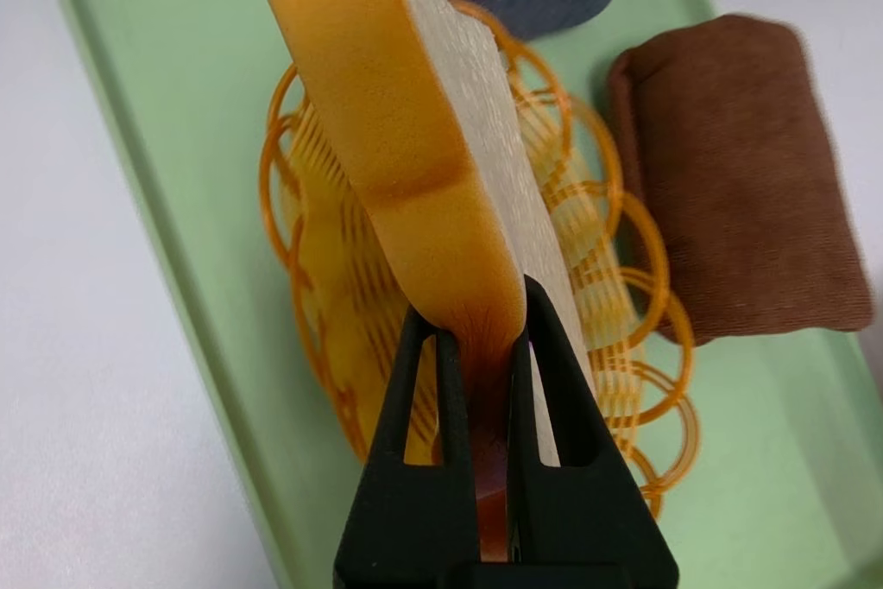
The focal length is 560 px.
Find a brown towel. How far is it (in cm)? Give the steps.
Pixel: (720, 132)
Opposite edges: (651, 212), (834, 160)
Size in the image = √((834 − 651)² + (212 − 160)²) = 190 px
Physical size ≈ 6.7 cm
Depth = focal length × physical size ÷ size in the image = 560 × 6.7 ÷ 190 = 19.7 cm
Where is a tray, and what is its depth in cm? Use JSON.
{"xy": [793, 510], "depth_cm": 25.0}
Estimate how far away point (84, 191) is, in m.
0.194
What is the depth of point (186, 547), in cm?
18.6
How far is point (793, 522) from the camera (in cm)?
24.9
